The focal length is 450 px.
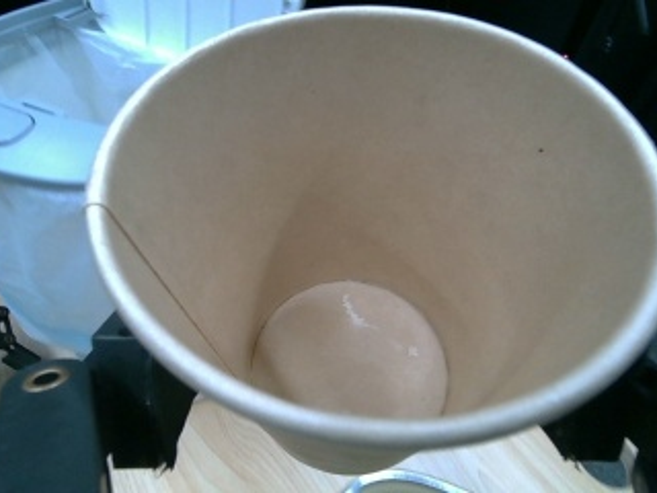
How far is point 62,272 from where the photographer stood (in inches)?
8.49

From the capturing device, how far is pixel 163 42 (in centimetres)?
29.9

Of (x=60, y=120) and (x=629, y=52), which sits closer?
(x=60, y=120)

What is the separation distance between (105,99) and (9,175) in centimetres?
17.6

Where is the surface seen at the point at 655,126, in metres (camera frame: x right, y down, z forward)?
(1.298, -0.477, 1.808)

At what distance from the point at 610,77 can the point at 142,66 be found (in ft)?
5.610

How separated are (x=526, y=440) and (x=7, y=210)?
38.8 centimetres

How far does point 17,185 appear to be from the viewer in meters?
0.177

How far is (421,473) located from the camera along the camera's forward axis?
0.339 meters

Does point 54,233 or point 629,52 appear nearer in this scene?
point 54,233

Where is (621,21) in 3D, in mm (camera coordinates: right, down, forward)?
(838, -645, 1302)

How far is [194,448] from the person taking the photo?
33.7 centimetres

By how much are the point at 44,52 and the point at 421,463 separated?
1.309ft

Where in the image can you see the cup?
(391, 224)

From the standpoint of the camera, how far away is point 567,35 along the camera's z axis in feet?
4.350

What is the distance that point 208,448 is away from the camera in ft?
1.111

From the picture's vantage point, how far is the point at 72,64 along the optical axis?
12.05 inches
